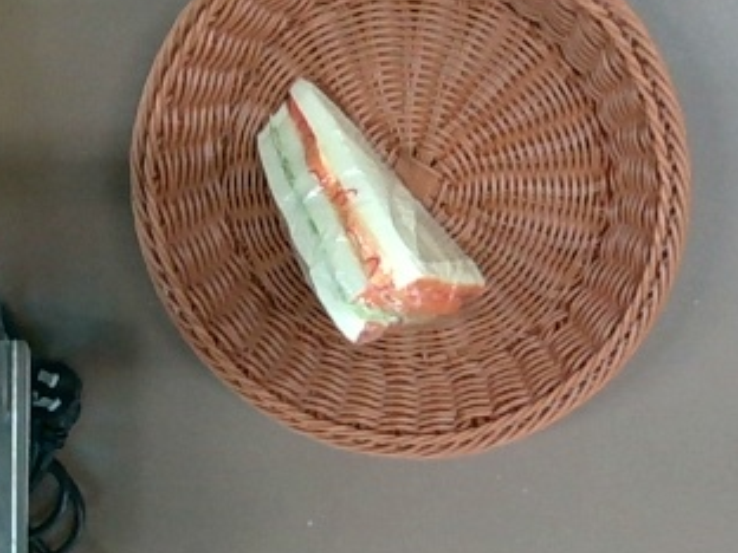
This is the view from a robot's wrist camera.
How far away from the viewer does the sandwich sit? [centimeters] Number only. 43.7
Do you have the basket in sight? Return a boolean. True
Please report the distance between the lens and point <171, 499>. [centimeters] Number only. 61.1
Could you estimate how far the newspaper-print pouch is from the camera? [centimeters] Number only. Newspaper-print pouch not found.
